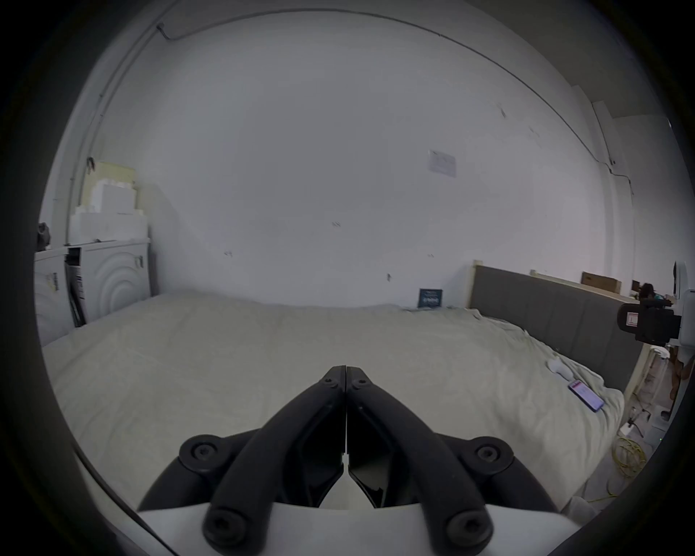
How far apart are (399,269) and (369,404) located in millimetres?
1195

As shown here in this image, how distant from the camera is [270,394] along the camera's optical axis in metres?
0.408

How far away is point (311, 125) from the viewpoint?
3.282ft

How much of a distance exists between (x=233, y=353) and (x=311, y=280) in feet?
2.246

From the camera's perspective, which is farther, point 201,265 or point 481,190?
point 481,190

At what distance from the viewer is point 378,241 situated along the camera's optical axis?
1181mm

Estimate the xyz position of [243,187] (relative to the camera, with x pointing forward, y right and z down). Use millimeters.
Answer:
(1029, -617, -537)

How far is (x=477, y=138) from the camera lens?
1112 millimetres

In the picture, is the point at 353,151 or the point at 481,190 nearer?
the point at 353,151

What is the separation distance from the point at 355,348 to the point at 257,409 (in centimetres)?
39.0

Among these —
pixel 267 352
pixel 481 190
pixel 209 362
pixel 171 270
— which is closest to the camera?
pixel 209 362

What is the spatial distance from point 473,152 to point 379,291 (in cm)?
123.7

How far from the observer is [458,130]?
109.1 cm

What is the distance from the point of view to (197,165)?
3.119ft

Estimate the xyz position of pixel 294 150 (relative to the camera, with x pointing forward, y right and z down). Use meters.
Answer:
(1.022, -0.316, -0.753)

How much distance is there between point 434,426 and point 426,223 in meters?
1.123

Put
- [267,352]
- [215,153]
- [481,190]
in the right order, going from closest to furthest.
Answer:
[267,352] → [215,153] → [481,190]

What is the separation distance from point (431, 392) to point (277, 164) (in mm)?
1283

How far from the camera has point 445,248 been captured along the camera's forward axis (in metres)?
1.238

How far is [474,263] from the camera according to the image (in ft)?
3.967

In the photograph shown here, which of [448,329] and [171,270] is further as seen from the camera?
[171,270]

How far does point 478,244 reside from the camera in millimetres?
1264

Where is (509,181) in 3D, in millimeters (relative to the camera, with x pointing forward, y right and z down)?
(1202, 1310, -793)
